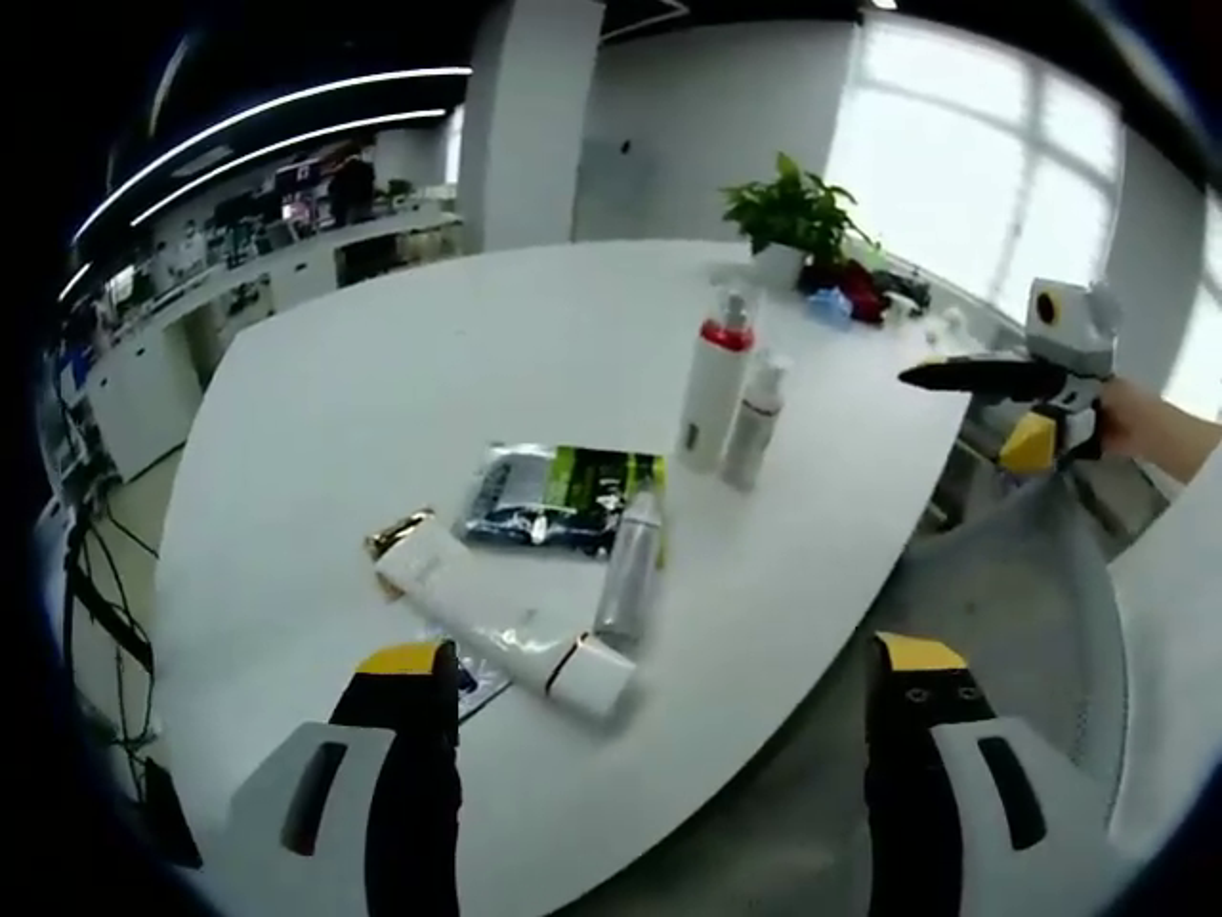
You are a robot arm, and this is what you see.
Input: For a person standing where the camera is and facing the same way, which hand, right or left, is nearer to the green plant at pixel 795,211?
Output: right
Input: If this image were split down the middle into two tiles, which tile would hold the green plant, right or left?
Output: right
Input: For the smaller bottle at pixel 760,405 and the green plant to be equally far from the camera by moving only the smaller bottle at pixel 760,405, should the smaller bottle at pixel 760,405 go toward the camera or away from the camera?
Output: away from the camera
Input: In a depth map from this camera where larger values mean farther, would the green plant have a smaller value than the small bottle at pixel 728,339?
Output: no
